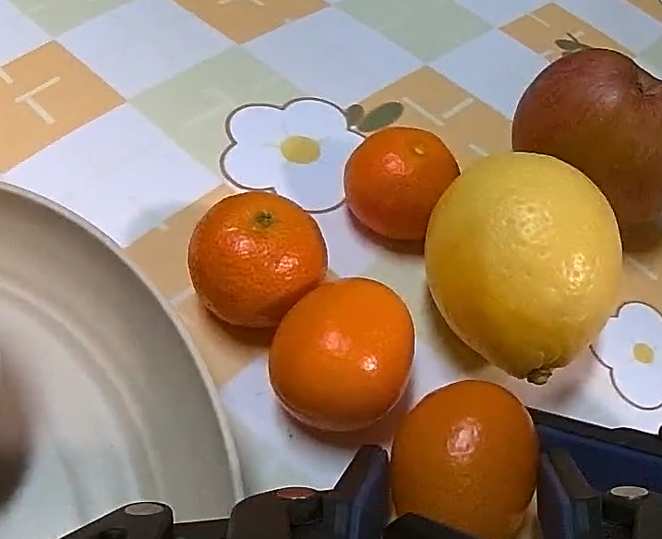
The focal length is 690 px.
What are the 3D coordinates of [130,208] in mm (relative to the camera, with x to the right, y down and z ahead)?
(-63, -19, 209)

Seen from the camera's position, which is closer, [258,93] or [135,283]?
[135,283]

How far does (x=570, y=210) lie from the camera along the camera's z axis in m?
0.17

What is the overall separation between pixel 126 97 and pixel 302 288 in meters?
0.11

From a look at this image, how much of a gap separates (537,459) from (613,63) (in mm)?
133

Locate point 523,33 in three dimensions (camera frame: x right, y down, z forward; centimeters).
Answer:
(8.7, -11.2, 30.4)

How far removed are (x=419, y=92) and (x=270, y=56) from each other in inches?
2.37

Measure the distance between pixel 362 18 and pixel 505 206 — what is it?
6.05 inches

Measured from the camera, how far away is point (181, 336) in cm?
15.5

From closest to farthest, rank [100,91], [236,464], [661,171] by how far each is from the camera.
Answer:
[236,464] → [661,171] → [100,91]

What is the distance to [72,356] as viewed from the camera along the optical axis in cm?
17.0

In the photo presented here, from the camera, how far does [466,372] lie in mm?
193

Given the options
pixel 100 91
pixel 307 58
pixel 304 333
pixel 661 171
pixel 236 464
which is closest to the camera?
pixel 236 464

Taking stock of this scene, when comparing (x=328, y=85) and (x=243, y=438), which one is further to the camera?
(x=328, y=85)

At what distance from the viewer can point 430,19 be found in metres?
0.30

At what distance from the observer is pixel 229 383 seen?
180mm

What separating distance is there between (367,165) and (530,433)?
95mm

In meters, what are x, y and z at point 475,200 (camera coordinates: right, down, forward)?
(0.037, -0.018, 0.173)

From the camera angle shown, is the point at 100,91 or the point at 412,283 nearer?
the point at 412,283

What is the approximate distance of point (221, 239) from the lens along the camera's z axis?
0.566 feet

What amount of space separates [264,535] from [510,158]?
0.411 ft

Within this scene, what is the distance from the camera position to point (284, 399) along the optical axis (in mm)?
162

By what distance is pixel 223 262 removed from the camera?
17.1cm
